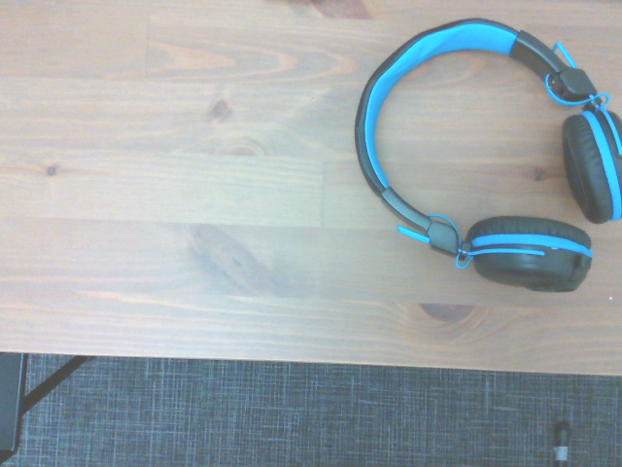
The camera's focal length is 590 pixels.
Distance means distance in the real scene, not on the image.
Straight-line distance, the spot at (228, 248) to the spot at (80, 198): 4.0 in.
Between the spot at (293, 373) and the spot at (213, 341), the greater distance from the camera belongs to the spot at (293, 373).
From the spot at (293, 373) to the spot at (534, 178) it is 28.0 in.
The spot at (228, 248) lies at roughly 15.0 in from the camera.
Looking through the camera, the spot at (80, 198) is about 15.1 in away.
